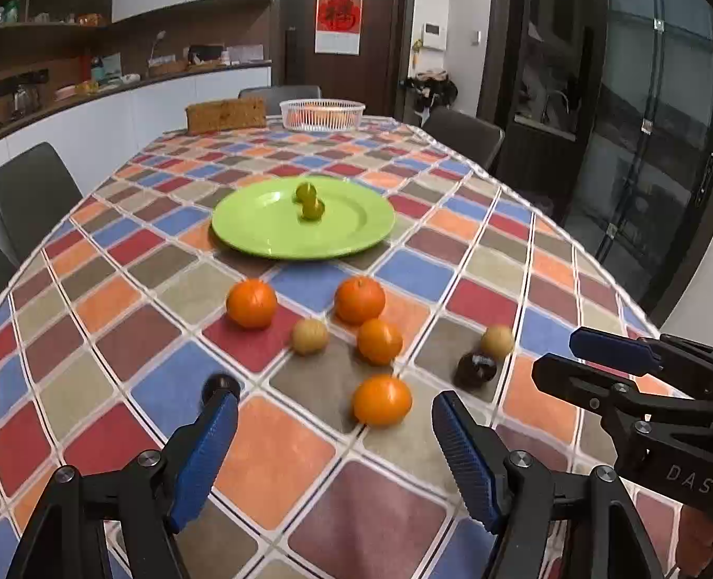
Of the spot at pixel (324, 471) and the spot at pixel (519, 324), the one nearer the lens is the spot at pixel (324, 471).
Of the spot at pixel (339, 93) and the spot at pixel (237, 331), the one nearer the lens is the spot at pixel (237, 331).
Of the spot at pixel (359, 436) and the spot at pixel (160, 481), the one nearer the lens is the spot at pixel (160, 481).
A string stretched from the spot at pixel (324, 471) to the spot at pixel (359, 436) would measure 3.2 cm.
The estimated depth of the spot at pixel (155, 114) from the camera is 147.0 cm.
distance from the spot at pixel (160, 481) to the spot at pixel (519, 324) is roughly 29.9 cm
Measured point to point, the spot at pixel (155, 114) and the spot at pixel (237, 331) are 199.9 cm apart.
